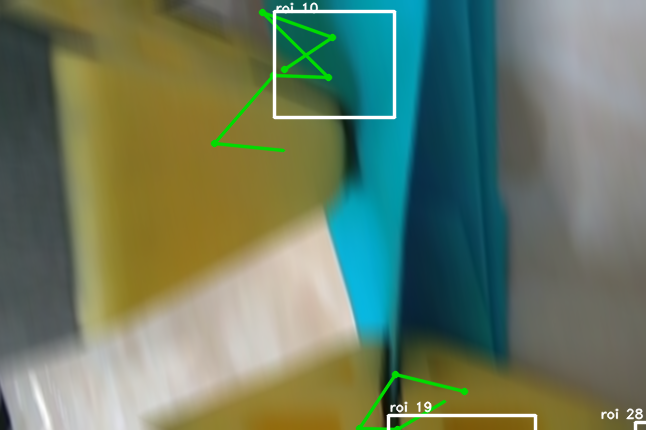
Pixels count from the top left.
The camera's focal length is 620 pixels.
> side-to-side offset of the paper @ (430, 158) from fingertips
Right by 0.2 inches
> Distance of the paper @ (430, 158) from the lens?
3.4 inches
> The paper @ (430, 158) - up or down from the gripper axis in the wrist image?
Up
